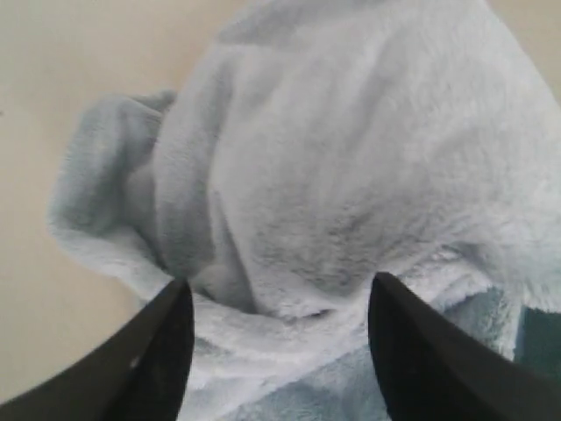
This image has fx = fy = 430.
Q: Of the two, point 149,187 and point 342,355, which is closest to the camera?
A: point 342,355
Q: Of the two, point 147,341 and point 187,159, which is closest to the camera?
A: point 147,341
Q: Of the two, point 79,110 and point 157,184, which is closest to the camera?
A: point 157,184
